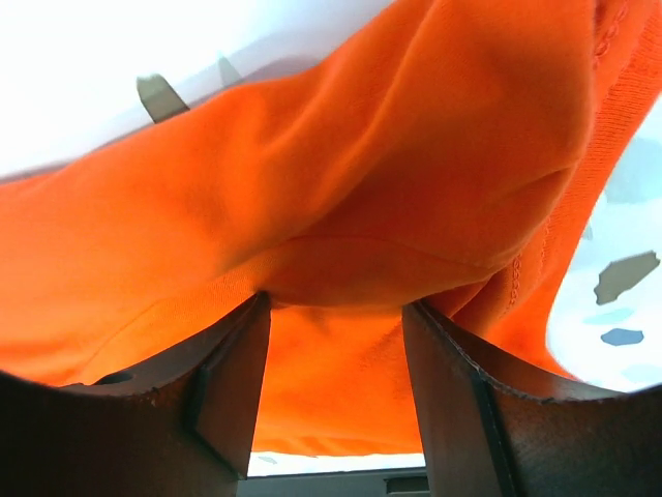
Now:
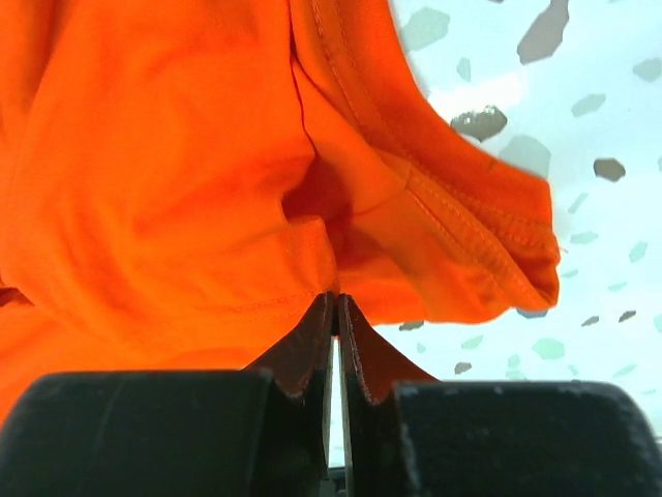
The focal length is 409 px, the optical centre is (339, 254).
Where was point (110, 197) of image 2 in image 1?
[66, 267]
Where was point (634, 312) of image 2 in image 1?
out of view
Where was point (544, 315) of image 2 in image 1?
[638, 342]
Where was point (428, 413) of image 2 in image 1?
on the gripper
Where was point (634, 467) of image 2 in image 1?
on the gripper
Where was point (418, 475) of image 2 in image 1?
on the gripper
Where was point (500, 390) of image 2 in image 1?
on the gripper
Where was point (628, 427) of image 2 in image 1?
on the gripper
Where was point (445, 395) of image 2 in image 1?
on the gripper
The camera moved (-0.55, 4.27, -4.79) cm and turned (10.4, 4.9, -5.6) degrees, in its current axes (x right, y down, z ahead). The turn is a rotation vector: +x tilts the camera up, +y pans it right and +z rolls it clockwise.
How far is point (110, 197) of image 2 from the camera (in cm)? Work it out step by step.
In image 1: (66, 267)
Lens distortion: small
Corrected for the turn = (66, 267) rotated by (-10.4, -4.9, 5.6) degrees = (3, 315)
Parallax in y = 315 - 197 = 118 px
Pixels from centre = 315 - 254 = 61 px
Depth = (focal length × move down - pixels from centre × move ahead) / parallax = (409 × 4.27 - 61 × (-4.79)) / 118 = (1746.43 - (-292.19)) / 118 = 2038.62 / 118 = 17.3 cm
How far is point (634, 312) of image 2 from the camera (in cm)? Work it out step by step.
In image 1: out of view, so can't triangulate
Depth ≈ 19.9 cm
